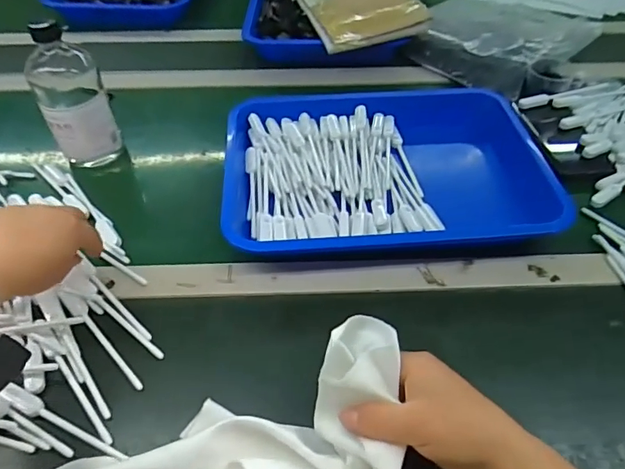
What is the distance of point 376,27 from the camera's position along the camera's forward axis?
71.8cm

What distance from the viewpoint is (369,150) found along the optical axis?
1.970 feet

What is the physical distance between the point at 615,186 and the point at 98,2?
0.876m

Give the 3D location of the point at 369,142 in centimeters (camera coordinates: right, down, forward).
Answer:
(7.3, -11.8, 60.8)

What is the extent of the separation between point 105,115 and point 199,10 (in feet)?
1.783

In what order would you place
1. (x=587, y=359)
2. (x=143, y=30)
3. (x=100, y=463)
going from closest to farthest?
(x=100, y=463), (x=587, y=359), (x=143, y=30)

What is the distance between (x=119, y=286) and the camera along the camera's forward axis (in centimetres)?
47.3

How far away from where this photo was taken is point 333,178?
0.552 metres

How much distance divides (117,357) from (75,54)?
0.358 metres

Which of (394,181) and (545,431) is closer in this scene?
(545,431)

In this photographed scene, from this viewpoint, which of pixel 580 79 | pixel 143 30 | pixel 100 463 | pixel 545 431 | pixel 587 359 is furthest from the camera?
pixel 143 30

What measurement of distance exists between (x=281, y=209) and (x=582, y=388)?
1.099ft

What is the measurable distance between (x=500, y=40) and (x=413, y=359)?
2.104 ft

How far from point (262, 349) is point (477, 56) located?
1.839ft

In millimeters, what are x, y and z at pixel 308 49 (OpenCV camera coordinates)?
(-7, -293, 750)

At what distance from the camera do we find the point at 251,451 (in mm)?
342

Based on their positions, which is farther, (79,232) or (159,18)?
(159,18)

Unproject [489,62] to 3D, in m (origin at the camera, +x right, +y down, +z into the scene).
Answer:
(0.267, -0.259, 0.715)

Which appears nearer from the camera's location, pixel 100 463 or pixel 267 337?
pixel 100 463

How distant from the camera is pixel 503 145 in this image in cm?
60.7

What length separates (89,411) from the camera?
0.388 m

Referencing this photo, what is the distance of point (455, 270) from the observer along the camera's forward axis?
1.599 feet

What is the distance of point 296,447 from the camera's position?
335mm
